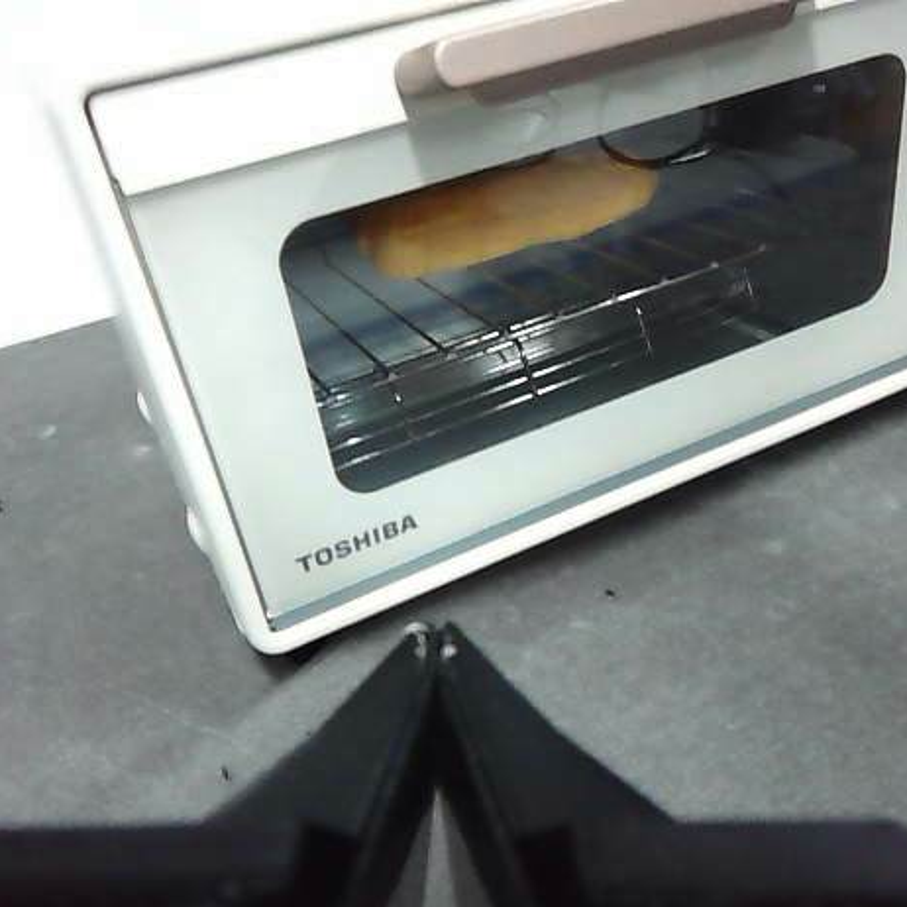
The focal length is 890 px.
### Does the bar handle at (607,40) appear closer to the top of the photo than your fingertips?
Yes.

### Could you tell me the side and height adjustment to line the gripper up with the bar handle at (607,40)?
Approximately 4.0 cm right and 9.3 cm up.

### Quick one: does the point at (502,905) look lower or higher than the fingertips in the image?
In the image, the point at (502,905) appears lower than the fingertips.

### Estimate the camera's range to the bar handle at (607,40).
The camera is 21.4 cm from the bar handle at (607,40).

